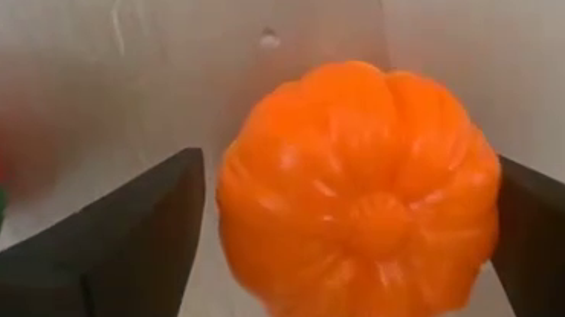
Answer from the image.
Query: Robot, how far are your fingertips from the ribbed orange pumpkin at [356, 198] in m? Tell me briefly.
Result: Around 0.024 m, I'd say.
